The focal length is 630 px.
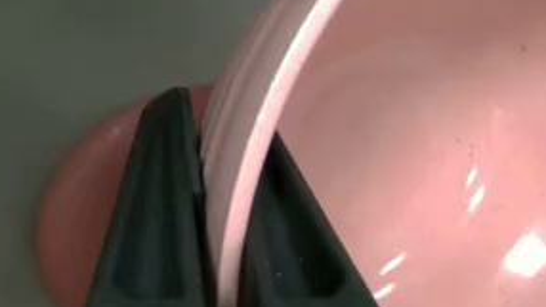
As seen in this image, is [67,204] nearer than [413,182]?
No

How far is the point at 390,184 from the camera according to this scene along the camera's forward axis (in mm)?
174

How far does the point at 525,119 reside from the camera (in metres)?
0.182

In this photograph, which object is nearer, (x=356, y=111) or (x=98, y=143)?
(x=356, y=111)

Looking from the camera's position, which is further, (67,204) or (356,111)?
(67,204)

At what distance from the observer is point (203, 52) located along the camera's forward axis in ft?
1.332

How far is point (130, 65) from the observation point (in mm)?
400

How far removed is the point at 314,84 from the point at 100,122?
214mm

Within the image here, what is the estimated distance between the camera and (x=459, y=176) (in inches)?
7.17

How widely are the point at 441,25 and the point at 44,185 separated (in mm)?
242

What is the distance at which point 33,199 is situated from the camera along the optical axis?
32.6 centimetres

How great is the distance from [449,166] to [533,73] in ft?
0.105

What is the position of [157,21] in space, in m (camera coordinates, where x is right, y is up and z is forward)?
(-0.081, 0.092, 0.429)

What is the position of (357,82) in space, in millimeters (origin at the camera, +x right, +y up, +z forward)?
(20, 17, 159)

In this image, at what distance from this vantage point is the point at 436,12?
159 millimetres

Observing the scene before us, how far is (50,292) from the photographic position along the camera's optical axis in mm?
286

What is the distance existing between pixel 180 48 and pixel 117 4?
0.231 ft

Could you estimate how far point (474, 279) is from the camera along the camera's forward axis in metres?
0.186

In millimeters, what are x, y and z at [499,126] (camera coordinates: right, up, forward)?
(60, 7, 182)

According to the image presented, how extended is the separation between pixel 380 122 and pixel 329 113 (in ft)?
0.059

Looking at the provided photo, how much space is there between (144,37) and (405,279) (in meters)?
0.291
